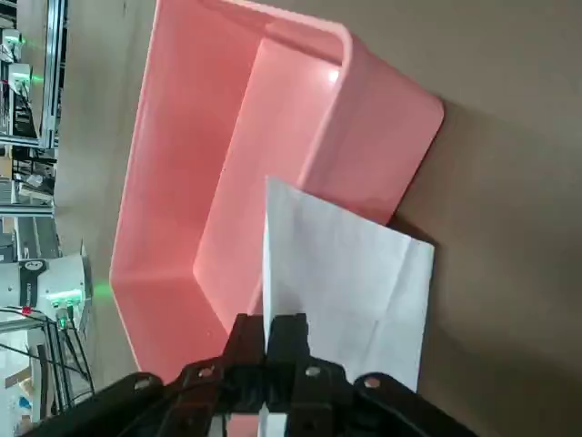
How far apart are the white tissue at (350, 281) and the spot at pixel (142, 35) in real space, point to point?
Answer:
~25.7 in
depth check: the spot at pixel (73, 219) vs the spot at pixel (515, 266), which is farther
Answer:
the spot at pixel (73, 219)
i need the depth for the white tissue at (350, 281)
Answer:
~7.0 in
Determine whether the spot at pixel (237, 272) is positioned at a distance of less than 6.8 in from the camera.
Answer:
no
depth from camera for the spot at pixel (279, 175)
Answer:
~12.9 in
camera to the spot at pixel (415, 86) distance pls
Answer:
~7.1 in
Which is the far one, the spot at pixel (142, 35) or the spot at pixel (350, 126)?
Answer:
the spot at pixel (142, 35)
